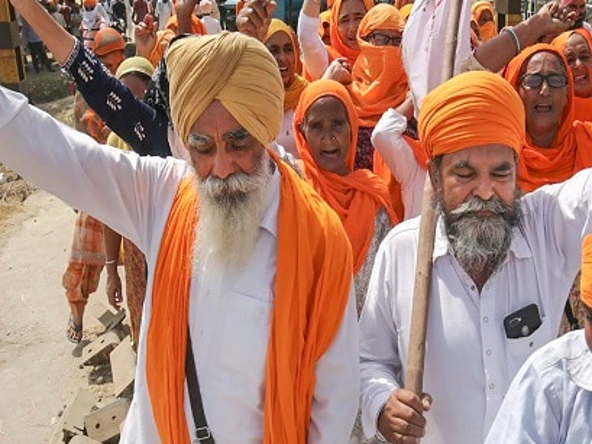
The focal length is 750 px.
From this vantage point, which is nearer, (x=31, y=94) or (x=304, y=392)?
(x=304, y=392)

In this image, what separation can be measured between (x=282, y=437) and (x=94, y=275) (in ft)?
11.4

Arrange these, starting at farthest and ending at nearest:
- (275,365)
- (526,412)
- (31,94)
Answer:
(31,94) → (275,365) → (526,412)

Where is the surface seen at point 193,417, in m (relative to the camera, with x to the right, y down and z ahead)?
(-0.26, 0.49, 1.92)

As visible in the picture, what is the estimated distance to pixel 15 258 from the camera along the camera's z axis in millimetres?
6968

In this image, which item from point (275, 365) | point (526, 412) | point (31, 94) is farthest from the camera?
point (31, 94)

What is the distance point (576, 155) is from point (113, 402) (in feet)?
8.98

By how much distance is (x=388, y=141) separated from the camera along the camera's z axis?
3.05 m

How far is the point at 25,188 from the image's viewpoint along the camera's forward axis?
874cm

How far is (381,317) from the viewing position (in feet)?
7.18

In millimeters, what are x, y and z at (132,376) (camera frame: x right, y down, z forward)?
(-923, 872, 4356)

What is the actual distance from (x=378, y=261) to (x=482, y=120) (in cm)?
52

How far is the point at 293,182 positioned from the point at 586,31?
2.34 meters

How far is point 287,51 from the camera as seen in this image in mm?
4098

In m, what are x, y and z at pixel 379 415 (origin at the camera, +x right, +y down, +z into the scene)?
(0.21, 0.49, 1.94)

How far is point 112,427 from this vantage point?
4.07 m

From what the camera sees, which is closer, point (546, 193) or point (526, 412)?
point (526, 412)

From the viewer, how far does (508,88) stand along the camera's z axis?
6.92 feet

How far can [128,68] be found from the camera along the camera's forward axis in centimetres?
419

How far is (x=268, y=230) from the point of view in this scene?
77.2 inches

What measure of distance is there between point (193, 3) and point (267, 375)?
8.39 ft

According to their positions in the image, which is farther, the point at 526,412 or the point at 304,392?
the point at 304,392

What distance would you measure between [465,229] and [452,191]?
0.45 ft
